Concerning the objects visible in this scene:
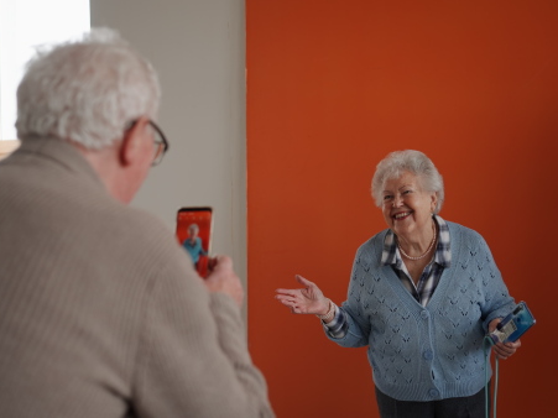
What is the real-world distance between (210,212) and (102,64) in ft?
1.26

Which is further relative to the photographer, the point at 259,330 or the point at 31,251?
the point at 259,330

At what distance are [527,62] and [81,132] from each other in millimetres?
2012

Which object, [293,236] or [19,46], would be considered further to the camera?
[19,46]

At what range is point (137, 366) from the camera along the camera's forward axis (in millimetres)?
896

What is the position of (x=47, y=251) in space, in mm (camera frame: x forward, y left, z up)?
(882, 294, -54)

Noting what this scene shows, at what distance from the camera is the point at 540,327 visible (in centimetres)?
260

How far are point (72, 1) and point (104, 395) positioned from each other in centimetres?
351

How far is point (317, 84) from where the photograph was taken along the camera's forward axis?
2874mm

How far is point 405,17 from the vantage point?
274 centimetres

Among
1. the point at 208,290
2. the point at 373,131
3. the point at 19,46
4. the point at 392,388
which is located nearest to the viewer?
the point at 208,290

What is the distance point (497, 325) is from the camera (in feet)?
7.22

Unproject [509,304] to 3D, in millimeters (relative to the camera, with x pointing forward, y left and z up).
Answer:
(2327, -767, -320)

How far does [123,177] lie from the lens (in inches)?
41.9

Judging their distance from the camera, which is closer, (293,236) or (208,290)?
(208,290)

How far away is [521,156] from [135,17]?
1.84 m

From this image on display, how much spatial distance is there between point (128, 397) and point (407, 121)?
6.69 ft

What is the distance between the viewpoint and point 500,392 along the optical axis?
266 centimetres

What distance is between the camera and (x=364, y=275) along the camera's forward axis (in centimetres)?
244

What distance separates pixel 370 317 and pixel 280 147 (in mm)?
887

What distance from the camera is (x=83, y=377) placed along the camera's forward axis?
2.90 ft

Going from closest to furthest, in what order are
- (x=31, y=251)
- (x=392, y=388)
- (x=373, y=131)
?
(x=31, y=251), (x=392, y=388), (x=373, y=131)

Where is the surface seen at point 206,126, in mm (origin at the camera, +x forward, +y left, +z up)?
(3103, 326, 367)
